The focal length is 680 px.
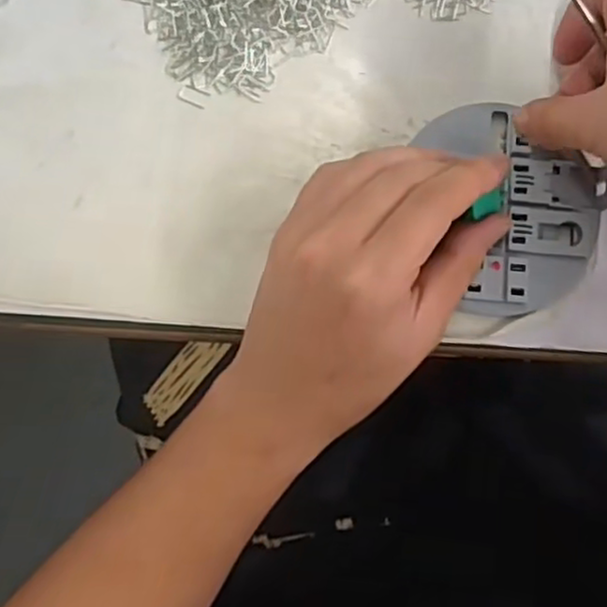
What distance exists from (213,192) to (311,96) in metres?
0.070

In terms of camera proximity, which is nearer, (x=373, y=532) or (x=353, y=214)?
(x=353, y=214)

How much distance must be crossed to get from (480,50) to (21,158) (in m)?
0.241

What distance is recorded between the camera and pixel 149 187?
0.351 meters

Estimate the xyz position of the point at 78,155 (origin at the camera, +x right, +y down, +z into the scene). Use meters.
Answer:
(-0.112, -0.077, 0.356)

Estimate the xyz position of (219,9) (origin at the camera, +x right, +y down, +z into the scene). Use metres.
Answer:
(-0.045, -0.154, 0.343)

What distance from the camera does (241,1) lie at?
34.0 centimetres

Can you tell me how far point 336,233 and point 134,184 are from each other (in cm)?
13.1

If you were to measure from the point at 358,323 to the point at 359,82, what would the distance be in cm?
14.3

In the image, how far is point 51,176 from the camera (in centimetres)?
35.6

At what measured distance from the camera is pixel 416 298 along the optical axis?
11.64 inches

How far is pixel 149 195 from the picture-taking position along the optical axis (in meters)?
0.350

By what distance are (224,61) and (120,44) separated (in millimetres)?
56

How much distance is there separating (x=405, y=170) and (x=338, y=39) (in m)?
0.109

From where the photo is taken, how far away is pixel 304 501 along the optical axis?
46.4 centimetres

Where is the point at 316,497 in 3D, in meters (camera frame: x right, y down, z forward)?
(0.012, 0.114, 0.463)

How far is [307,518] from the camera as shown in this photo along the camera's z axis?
46.2cm

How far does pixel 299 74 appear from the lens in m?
0.345

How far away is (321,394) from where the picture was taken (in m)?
0.297
